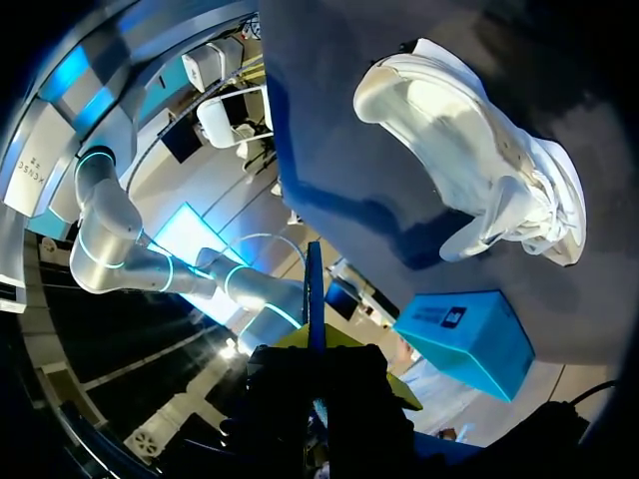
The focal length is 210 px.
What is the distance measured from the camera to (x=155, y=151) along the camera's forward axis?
1973 mm

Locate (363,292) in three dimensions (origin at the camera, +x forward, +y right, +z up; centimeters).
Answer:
(167.5, 37.8, -39.8)

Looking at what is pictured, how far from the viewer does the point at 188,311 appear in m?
4.253

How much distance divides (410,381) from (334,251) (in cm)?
166.2

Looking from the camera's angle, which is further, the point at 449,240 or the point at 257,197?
the point at 257,197

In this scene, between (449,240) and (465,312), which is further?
(465,312)

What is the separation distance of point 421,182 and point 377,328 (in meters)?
2.555

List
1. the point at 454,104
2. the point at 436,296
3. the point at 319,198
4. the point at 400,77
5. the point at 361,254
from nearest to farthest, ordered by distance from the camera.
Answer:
the point at 400,77
the point at 454,104
the point at 436,296
the point at 319,198
the point at 361,254

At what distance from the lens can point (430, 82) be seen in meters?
0.100

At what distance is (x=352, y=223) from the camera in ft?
2.005

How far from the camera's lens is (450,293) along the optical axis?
0.459 metres

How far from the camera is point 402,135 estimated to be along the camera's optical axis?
0.533 feet

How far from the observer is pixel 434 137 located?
0.164 metres

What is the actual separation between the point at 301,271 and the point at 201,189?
1.500 m

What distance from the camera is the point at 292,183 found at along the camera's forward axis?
0.727 m

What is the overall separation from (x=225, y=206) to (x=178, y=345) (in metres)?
3.940

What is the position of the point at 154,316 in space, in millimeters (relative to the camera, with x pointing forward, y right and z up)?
(3517, -3711, -1644)

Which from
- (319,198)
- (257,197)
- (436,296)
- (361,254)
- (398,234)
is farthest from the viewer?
(257,197)

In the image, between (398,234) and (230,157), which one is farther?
(230,157)

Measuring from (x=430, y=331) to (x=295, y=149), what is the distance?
1.866 ft

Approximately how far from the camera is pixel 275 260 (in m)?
2.187

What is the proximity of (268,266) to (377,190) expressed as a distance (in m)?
1.902

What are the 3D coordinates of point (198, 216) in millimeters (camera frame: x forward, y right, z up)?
(1556, -1001, 238)
